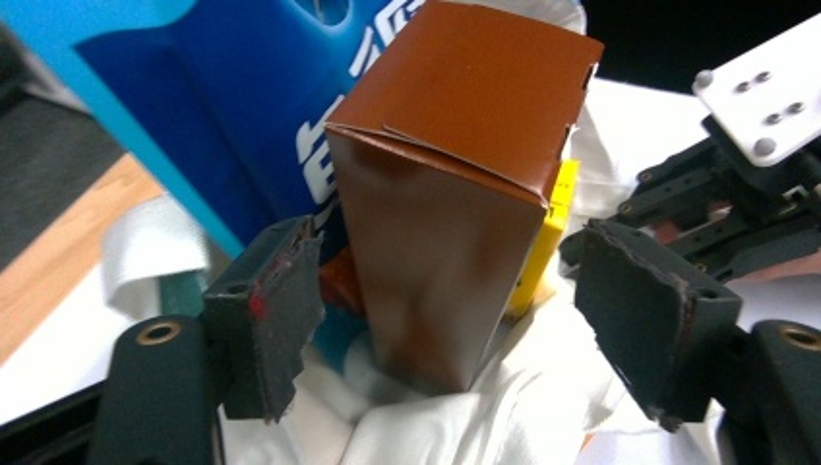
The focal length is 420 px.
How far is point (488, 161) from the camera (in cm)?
8.9
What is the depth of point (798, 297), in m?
0.263
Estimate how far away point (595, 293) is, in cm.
9.6
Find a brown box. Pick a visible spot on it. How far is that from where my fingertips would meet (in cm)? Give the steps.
Where the fingertips would meet: pixel (446, 260), depth ≈ 11.4 cm
Brown box: pixel (448, 126), depth ≈ 9.5 cm
Forward = object depth − fingertip depth = 9.5 − 11.4 = -1.9 cm
Right of the fingertips ≈ -0.1 cm
Down from the fingertips ≈ -3.1 cm
Distance = √(forward² + right² + down²) = √((-1.9)² + (-0.1)² + (-3.1)²) = 3.6 cm
